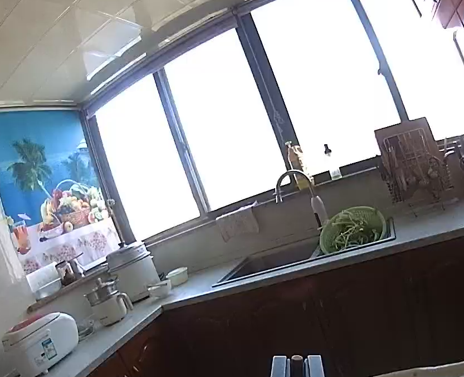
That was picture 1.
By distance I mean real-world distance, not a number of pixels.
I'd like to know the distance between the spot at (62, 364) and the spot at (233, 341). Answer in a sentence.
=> Measured in 3D, the distance from the spot at (62, 364) to the spot at (233, 341) is 0.8 metres.
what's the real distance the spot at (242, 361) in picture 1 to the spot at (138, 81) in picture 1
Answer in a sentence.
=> The real-world distance between the spot at (242, 361) in picture 1 and the spot at (138, 81) in picture 1 is approximately 2.0 metres.
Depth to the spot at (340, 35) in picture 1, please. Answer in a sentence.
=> The spot at (340, 35) in picture 1 appears at a camera distance of 1.8 metres.
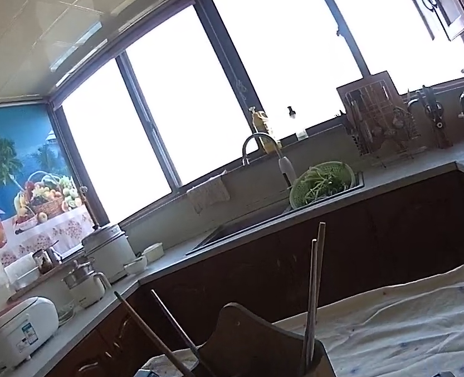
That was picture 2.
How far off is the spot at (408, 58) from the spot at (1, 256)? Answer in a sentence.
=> The spot at (1, 256) and the spot at (408, 58) sit about 2.5 metres from each other.
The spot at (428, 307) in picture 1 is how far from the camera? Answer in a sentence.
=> The distance between the lens and the spot at (428, 307) in picture 1 is 1.1 metres.
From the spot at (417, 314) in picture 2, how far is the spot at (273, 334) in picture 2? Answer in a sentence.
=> Between the spot at (417, 314) in picture 2 and the spot at (273, 334) in picture 2, the distance is 0.3 metres.
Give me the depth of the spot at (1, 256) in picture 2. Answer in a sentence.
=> Relative to the camera, the spot at (1, 256) in picture 2 sits at a depth of 1.6 metres.
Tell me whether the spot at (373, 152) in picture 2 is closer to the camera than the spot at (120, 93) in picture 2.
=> Yes.
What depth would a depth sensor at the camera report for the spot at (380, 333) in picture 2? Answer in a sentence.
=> The range from the camera to the spot at (380, 333) in picture 2 is 0.4 metres.
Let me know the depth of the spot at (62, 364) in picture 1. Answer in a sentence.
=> The spot at (62, 364) in picture 1 is at a depth of 1.2 metres.
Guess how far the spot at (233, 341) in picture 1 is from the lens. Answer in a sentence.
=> Measured from the camera, the spot at (233, 341) in picture 1 is 1.4 metres away.
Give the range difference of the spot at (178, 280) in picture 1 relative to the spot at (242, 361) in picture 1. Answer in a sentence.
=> From the viewpoint, the spot at (178, 280) in picture 1 is farther than the spot at (242, 361) in picture 1 by approximately 0.4 metres.
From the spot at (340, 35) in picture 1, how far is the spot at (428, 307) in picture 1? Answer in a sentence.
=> Measured in 3D, the distance from the spot at (340, 35) in picture 1 to the spot at (428, 307) in picture 1 is 1.5 metres.
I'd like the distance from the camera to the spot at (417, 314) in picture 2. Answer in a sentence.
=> The spot at (417, 314) in picture 2 sits 0.4 metres from the camera.
